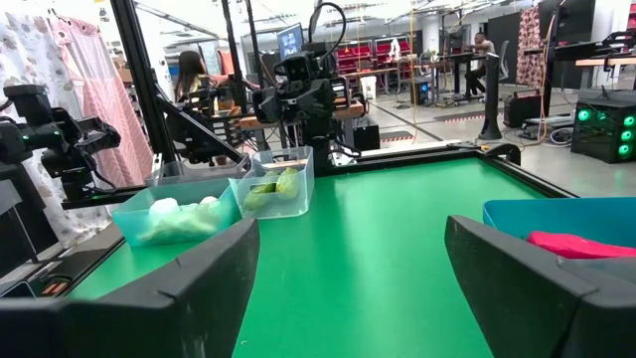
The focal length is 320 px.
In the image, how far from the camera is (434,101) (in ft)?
16.250

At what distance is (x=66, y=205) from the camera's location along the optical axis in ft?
2.632

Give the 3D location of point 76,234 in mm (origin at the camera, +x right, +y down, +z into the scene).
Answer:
(-2170, 492, 2878)

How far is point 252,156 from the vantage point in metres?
0.724

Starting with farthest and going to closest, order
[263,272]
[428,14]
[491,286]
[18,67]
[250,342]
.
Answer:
[428,14] > [18,67] > [263,272] > [250,342] > [491,286]

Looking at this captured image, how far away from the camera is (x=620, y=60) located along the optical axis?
2.750 metres

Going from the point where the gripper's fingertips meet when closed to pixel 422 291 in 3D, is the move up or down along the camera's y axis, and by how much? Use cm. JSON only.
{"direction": "down", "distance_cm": 10.4}

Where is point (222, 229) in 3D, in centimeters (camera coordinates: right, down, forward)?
(-16.3, 8.5, 55.3)

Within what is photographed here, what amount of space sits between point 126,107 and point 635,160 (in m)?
4.897

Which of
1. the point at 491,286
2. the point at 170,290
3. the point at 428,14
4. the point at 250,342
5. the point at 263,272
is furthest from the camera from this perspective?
the point at 428,14

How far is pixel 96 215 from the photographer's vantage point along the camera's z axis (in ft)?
10.988

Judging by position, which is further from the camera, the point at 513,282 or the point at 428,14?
the point at 428,14

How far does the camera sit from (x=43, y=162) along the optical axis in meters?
0.762

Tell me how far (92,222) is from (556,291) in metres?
4.022

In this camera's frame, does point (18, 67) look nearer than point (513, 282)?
No

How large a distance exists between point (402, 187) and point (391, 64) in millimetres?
4449

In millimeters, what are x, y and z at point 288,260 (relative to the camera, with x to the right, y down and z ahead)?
(-40, 112, 450)

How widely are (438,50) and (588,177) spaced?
283.5 cm

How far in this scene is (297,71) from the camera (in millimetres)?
603

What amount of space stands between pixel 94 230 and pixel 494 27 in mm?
5439

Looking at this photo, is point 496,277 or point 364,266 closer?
point 496,277

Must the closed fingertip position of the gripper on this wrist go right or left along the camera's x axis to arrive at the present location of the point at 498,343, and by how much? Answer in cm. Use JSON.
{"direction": "right", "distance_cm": 3.5}

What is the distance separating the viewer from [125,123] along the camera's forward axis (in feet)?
11.678

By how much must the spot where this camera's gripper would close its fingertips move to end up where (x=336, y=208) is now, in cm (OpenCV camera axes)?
(2.5, 3.4, 48.4)

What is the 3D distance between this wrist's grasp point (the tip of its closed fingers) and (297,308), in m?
0.275

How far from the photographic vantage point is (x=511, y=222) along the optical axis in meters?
0.382

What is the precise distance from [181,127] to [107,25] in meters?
3.767
